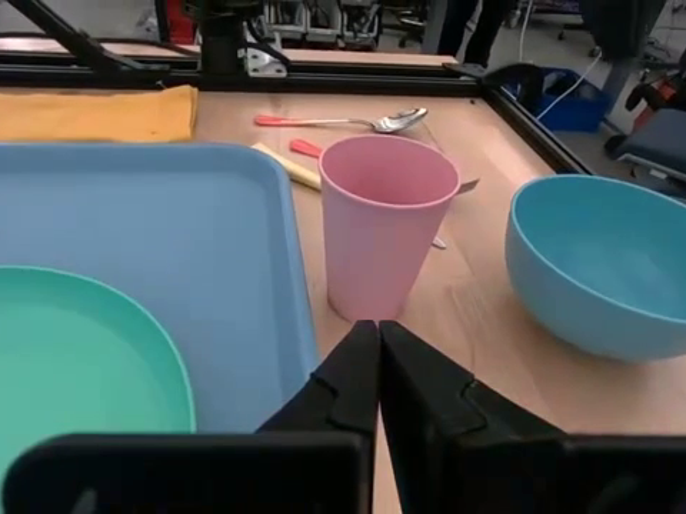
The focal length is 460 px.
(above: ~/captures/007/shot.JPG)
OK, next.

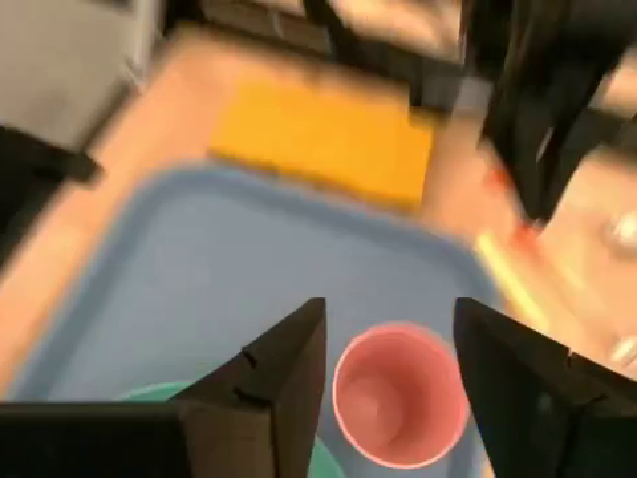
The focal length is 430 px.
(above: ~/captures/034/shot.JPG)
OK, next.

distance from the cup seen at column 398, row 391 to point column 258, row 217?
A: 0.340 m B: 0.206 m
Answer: B: 0.206 m
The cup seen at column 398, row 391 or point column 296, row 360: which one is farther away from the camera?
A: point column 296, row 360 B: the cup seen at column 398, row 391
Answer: B: the cup seen at column 398, row 391
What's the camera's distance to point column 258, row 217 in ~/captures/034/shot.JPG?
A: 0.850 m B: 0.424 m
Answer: B: 0.424 m
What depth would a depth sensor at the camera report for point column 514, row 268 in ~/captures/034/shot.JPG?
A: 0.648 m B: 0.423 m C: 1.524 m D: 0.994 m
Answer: B: 0.423 m
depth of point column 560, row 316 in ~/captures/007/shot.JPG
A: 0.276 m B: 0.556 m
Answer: A: 0.276 m
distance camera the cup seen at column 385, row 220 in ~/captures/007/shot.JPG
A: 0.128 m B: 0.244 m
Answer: B: 0.244 m
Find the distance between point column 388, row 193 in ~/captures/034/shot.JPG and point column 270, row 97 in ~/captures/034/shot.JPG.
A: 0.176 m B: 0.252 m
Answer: A: 0.176 m
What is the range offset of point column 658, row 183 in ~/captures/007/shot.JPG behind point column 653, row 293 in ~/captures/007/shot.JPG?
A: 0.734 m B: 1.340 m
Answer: B: 1.340 m
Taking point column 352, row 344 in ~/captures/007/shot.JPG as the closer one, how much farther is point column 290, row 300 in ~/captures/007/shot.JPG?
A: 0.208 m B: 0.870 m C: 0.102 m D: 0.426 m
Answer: A: 0.208 m
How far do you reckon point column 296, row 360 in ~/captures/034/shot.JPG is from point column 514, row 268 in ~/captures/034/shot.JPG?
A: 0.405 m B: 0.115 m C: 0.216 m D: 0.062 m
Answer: A: 0.405 m
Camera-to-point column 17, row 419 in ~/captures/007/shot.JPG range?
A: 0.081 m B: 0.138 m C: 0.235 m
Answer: C: 0.235 m
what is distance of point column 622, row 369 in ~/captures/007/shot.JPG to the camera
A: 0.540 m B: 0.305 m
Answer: B: 0.305 m
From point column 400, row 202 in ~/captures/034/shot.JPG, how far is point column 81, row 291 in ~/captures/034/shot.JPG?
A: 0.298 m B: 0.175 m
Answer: A: 0.298 m
